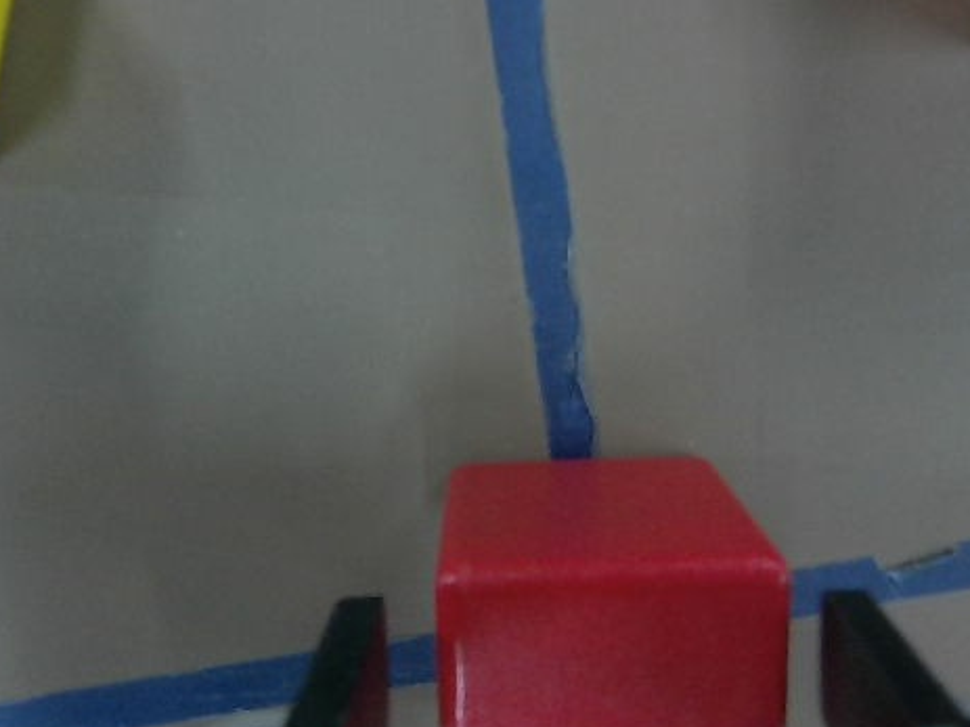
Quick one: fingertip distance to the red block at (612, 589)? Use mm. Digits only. 28
